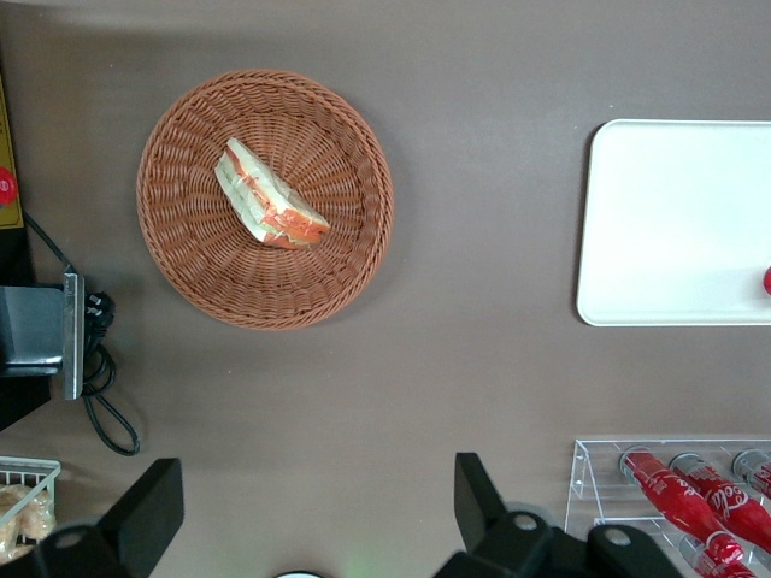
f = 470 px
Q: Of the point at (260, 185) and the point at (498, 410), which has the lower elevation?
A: point at (498, 410)
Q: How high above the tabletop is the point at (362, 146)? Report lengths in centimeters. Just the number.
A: 5.0
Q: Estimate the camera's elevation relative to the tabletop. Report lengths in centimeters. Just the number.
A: 60.4
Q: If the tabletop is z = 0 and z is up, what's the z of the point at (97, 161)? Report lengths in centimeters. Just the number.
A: 0.0
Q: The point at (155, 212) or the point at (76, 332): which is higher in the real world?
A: point at (76, 332)
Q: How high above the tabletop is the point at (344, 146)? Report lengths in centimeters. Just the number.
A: 2.2
